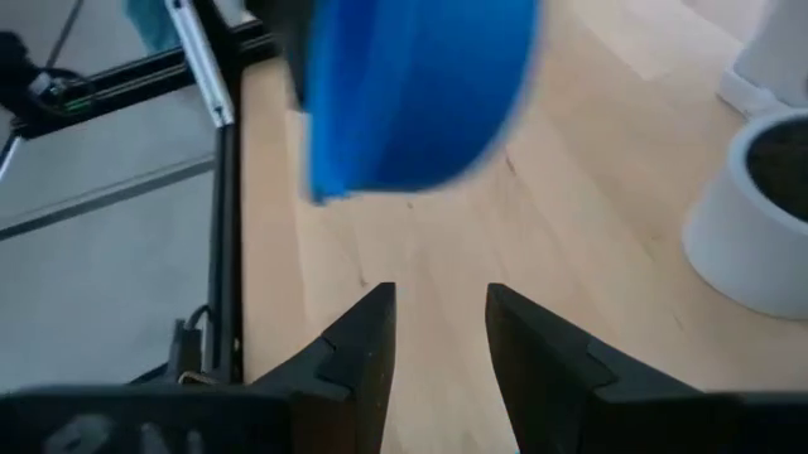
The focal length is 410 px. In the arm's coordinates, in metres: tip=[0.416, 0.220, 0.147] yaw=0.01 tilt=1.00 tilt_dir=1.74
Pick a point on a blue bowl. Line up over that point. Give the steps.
Blue bowl: at (417, 88)
Spot straight below the gripper: (483, 413)
Gap right in the image ≈ 0.004 m
Gap up in the image ≈ 0.017 m
Image right, in the arm's axes = (cos(yaw), sin(yaw)) = (cos(0.01), sin(0.01)) = (1.000, 0.010)
Image up, in the arm's axes = (-sin(yaw), cos(yaw)) = (-0.010, 1.000)
Move = gap right × image right + gap up × image up = 0.004 × (1.000, 0.010) + 0.017 × (-0.010, 1.000) = (0.004, 0.017) m
Target = tip + move = (0.416, 0.220) + (0.004, 0.017) = (0.420, 0.237) m
Length of the move = √(0.004² + 0.017²) = 0.017 m
Lined up before the move (within 0.02 m)? 0.017 < 0.02, so yes
